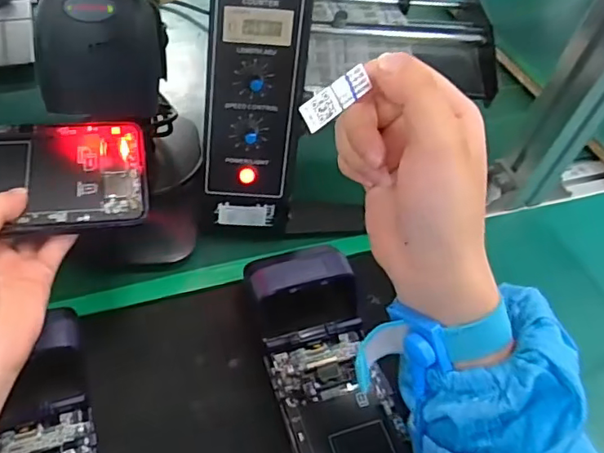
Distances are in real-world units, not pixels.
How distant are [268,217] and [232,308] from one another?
0.079 meters

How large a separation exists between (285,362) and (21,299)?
0.648 ft

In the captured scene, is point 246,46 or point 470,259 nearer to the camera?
point 470,259

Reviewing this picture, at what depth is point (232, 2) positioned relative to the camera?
35.8 centimetres

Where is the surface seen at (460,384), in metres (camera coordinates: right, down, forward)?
(0.073, 0.072, 0.273)

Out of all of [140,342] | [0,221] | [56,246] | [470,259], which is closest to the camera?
[470,259]

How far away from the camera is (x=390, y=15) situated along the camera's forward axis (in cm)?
44.0

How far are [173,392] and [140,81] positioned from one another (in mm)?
225

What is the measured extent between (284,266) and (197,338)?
0.284 ft

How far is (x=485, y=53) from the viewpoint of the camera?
1.410 ft

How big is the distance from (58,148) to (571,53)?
40.1cm

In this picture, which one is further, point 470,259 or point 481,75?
point 481,75

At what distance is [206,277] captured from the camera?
44.8 centimetres

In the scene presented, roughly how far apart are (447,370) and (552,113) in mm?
309

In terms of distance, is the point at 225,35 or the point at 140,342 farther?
the point at 140,342

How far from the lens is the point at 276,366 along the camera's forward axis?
41.0 centimetres

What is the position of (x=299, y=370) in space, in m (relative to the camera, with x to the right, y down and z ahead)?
(-0.003, 0.103, 0.411)

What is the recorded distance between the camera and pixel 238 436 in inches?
15.34

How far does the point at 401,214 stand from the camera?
247mm

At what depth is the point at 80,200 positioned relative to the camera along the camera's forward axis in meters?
0.315

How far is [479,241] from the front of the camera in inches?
9.95

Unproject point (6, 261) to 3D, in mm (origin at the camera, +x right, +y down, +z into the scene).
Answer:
(-173, 21, 305)

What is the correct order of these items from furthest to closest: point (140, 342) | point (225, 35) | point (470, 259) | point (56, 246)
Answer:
point (140, 342) → point (225, 35) → point (56, 246) → point (470, 259)
